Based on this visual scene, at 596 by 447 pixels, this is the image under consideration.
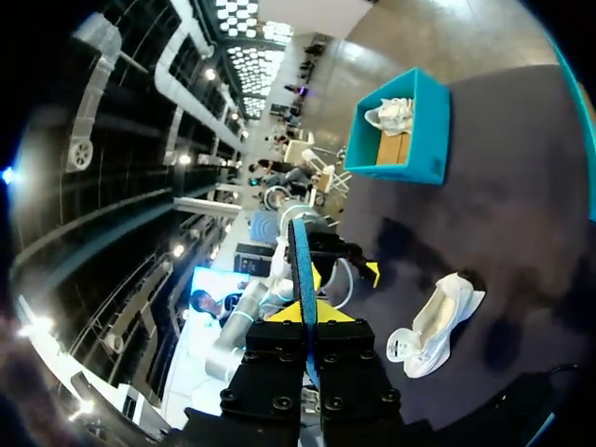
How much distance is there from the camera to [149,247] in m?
4.28

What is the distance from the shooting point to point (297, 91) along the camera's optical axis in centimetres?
620.0

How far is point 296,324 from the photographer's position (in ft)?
0.28

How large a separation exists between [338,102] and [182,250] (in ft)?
21.91

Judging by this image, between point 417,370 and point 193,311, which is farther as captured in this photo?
point 193,311

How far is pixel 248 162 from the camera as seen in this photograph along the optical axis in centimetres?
696.1

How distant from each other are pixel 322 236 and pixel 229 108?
855.8cm

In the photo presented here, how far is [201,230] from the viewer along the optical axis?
6.46m

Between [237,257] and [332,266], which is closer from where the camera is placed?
[332,266]

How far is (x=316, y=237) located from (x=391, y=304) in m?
0.39

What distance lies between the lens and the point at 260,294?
27.87 inches

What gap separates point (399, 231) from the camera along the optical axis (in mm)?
579

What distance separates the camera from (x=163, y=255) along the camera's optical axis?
502.6 centimetres

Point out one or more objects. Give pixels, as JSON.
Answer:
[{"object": "insole", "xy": [300, 270]}, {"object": "shoe", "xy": [438, 326]}]

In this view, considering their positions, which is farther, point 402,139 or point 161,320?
point 161,320

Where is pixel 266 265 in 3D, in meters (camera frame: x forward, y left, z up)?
(4.885, 1.134, -0.944)

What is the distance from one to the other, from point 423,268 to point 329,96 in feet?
17.33

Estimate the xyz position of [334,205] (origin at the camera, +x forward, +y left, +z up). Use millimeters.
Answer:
(3277, -400, 400)
